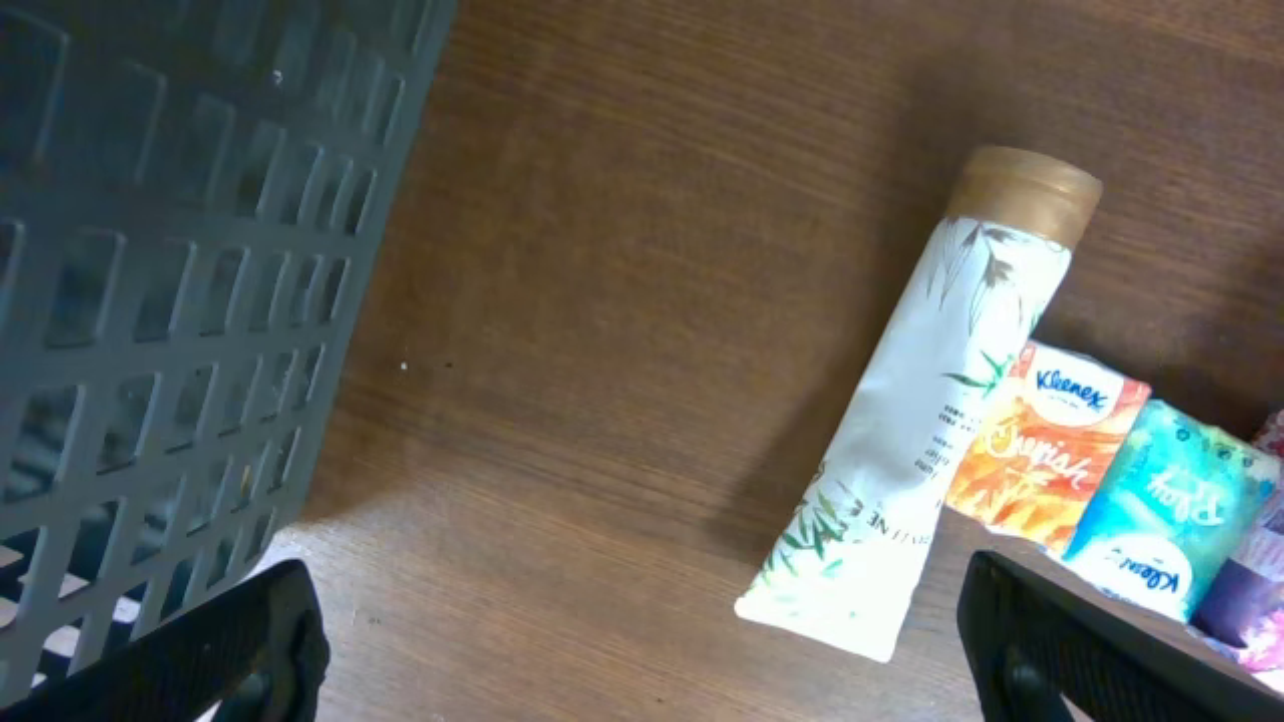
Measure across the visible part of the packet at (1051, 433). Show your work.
True span ≈ 7.7 cm
Edges: (999, 531), (1091, 360)
Span in the image = √((1091 - 999)² + (531 - 360)²) = 194 px
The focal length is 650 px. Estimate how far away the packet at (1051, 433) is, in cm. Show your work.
Depth = focal length · true span / span in the image = 650 · 7.7 / 194 = 25.8 cm
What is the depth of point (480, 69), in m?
0.297
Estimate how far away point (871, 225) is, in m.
0.284
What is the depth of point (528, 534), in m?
0.309
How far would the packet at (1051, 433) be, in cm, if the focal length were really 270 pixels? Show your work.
Depth = focal length · true span / span in the image = 270 · 7.7 / 194 = 10.7 cm
